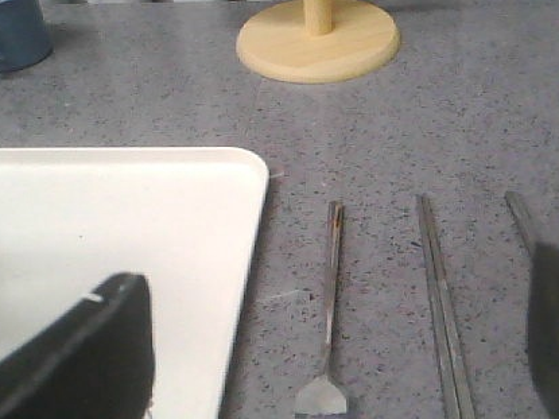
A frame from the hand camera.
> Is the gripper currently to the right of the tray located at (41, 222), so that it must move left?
Yes.
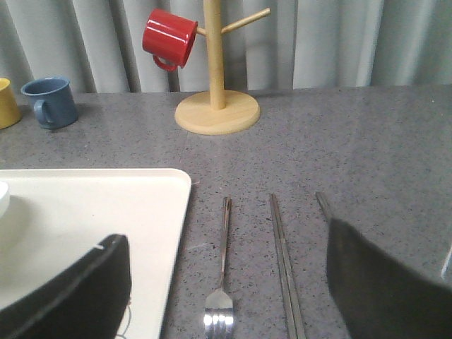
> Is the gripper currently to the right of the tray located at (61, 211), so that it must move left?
Yes.
